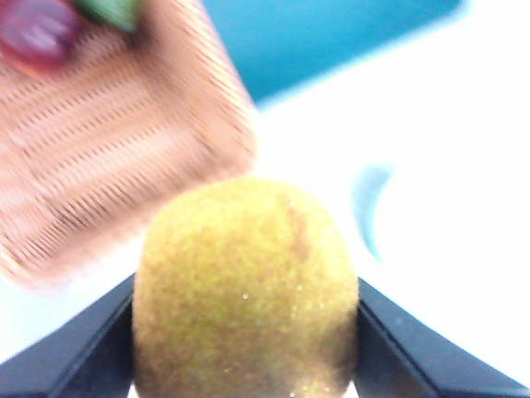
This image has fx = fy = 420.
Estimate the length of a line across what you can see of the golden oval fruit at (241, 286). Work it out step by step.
Actual span ≈ 4.8 cm
Edge pixels: (135, 286), (357, 286)
Span in the image = 357 − 135 = 222 px
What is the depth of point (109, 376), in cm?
9.1
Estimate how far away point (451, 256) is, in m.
0.386
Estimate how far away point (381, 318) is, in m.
0.089
